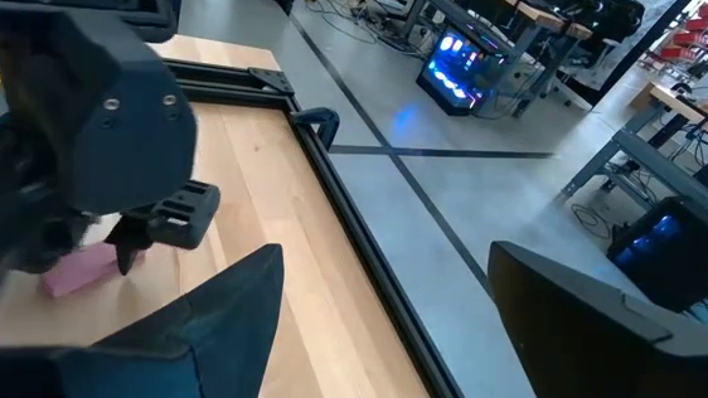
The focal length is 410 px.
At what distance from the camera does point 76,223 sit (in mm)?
219

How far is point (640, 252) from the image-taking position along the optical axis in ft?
7.636

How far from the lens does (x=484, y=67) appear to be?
296.0cm

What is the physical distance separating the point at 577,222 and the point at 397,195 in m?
1.339

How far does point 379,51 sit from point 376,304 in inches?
130.91

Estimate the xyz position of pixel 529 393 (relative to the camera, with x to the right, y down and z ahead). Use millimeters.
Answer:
(644, 714, 1511)

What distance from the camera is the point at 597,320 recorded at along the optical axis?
6.7 cm

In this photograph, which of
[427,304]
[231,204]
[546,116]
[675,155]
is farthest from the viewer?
[546,116]

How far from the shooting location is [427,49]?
373.8 cm

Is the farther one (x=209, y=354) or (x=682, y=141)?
(x=682, y=141)

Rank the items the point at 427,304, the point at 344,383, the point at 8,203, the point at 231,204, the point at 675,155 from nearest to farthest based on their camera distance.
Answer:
the point at 8,203, the point at 344,383, the point at 231,204, the point at 427,304, the point at 675,155

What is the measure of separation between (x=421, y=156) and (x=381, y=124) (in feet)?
1.092

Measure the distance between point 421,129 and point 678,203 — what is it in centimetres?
145.8

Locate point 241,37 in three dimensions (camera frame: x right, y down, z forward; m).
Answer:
(-0.739, -1.061, 2.628)

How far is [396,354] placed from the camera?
0.393 meters

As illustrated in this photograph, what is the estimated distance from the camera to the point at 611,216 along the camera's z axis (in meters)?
2.869

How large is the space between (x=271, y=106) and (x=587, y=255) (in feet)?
7.702

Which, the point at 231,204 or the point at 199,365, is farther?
the point at 231,204

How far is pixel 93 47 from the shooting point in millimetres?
139

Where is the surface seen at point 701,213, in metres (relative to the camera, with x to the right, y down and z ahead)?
(1.785, 0.075, 2.130)

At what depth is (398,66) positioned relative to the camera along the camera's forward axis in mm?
3384

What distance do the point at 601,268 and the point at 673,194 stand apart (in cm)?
57.0

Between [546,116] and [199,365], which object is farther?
[546,116]
